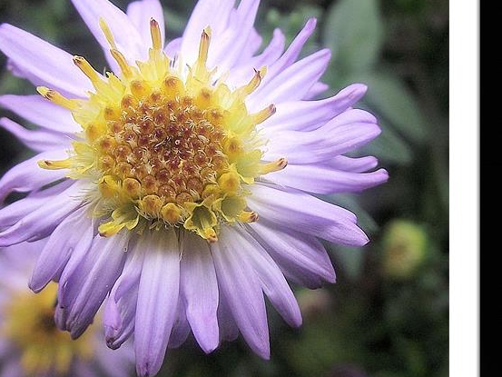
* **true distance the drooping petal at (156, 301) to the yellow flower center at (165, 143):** 0.5 inches.
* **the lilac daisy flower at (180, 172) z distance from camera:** 3.4 inches.
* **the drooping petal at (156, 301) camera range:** 3.5 inches.
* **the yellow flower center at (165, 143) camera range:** 3.5 inches.
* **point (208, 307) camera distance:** 3.5 inches.
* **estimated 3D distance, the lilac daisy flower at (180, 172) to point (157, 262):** 0.3 inches.
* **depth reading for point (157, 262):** 3.5 inches.
